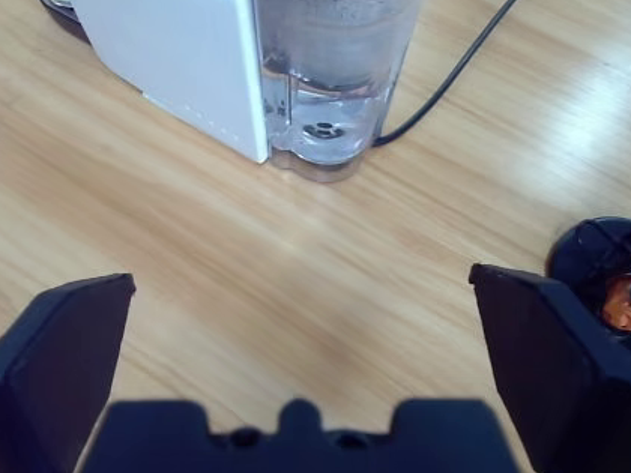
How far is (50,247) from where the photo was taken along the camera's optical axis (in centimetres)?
33.4

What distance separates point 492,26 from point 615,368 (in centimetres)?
43.6

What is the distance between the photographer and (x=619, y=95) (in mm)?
414

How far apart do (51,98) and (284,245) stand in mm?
242

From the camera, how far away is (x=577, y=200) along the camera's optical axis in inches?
14.45

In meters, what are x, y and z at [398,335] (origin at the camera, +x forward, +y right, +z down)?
(0.314, 0.060, 0.071)

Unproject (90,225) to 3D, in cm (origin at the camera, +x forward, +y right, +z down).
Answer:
(34.3, -17.3, -0.8)

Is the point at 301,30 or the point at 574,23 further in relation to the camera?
the point at 574,23

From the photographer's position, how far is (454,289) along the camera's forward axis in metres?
0.332

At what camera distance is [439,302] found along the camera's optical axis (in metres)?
0.326

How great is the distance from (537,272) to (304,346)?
0.184 m

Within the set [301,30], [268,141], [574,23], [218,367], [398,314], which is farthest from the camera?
[574,23]

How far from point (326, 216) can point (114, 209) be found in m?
0.165

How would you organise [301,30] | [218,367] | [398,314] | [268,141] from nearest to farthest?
[301,30], [218,367], [398,314], [268,141]

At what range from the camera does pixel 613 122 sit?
401 millimetres

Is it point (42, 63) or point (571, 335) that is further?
point (42, 63)

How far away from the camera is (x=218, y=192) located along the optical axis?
0.359 meters

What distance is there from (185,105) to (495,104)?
0.259 metres

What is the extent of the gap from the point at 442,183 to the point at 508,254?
76 mm

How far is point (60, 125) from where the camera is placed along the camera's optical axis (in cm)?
38.2

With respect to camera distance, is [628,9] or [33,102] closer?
[33,102]

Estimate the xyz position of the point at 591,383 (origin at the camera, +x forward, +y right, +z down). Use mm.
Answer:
(72, 46, 24)

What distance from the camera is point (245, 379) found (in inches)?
11.67
